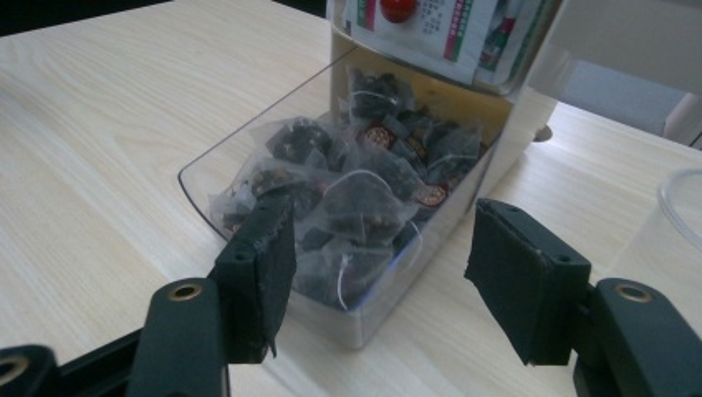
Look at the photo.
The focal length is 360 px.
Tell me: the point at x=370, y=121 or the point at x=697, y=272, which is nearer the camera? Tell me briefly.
Should be the point at x=697, y=272.
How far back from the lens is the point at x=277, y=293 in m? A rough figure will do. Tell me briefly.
Looks like 0.08 m.
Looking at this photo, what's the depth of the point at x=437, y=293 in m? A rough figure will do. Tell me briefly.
0.22 m.
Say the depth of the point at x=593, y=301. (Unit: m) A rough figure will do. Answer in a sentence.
It's 0.07 m away.
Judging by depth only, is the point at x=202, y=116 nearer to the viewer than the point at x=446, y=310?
No.
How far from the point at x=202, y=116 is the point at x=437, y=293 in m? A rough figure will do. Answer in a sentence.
It's about 0.26 m.
